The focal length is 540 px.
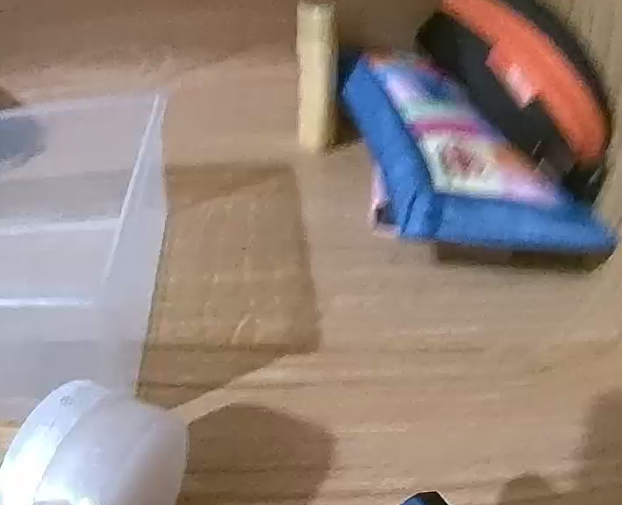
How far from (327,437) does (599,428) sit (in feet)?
0.42

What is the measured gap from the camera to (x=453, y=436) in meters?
0.20

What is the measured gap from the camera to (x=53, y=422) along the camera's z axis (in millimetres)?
120

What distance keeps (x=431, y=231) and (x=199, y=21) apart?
0.24 m

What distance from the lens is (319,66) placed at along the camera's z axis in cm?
34.1

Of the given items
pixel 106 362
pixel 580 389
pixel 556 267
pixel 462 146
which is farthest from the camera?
pixel 556 267

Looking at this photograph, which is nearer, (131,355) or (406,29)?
(131,355)

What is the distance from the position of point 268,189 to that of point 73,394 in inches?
8.90

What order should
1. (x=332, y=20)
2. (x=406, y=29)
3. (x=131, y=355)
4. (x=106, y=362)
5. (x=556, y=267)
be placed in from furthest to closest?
(x=406, y=29) > (x=332, y=20) > (x=556, y=267) > (x=131, y=355) > (x=106, y=362)

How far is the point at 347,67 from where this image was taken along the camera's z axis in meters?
0.36

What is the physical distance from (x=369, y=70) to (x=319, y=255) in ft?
0.45

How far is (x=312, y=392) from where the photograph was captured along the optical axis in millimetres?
216

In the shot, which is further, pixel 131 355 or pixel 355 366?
pixel 355 366

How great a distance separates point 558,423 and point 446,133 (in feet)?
0.49

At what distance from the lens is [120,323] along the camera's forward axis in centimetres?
17.0

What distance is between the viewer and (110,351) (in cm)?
16.6

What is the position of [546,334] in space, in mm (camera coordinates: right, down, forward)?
(122, 35, 255)

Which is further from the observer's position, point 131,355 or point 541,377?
point 541,377

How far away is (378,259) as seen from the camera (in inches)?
11.43

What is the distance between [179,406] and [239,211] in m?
0.14

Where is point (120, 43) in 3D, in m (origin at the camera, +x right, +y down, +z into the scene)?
(-0.131, -0.161, 0.365)

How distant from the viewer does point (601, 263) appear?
0.935 feet

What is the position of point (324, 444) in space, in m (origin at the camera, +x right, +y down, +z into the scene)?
(0.007, 0.071, 0.196)
